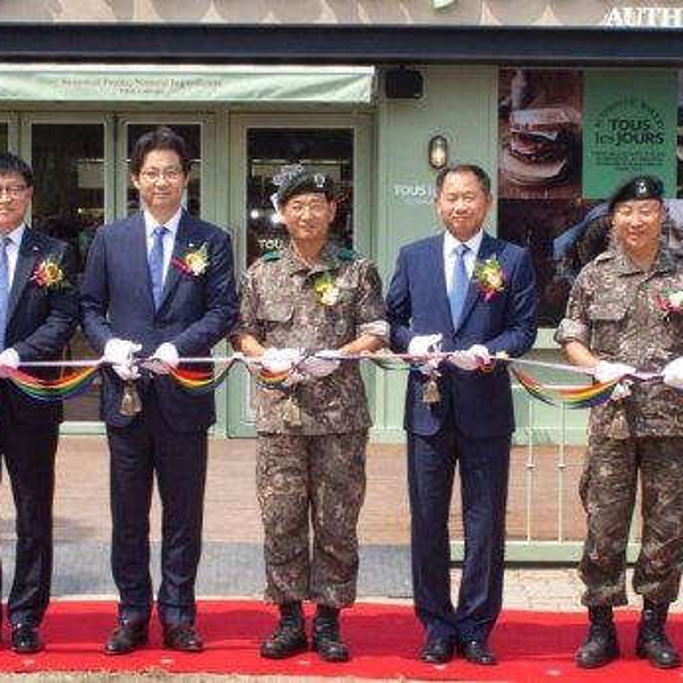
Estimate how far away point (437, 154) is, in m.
12.523
